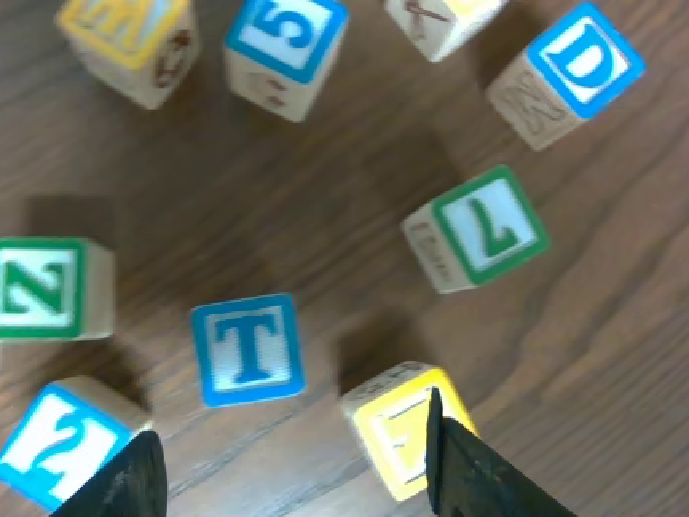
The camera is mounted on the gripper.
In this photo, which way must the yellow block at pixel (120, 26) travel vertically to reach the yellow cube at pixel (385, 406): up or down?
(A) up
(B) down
(B) down
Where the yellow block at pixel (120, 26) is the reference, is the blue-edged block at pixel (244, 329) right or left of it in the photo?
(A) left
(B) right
(B) right
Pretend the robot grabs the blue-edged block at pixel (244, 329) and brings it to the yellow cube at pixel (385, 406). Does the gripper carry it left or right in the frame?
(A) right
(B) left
(A) right
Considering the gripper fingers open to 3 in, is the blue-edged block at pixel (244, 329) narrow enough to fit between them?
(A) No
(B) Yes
(B) Yes
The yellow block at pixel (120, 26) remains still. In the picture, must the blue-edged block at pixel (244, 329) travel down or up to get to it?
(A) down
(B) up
(B) up
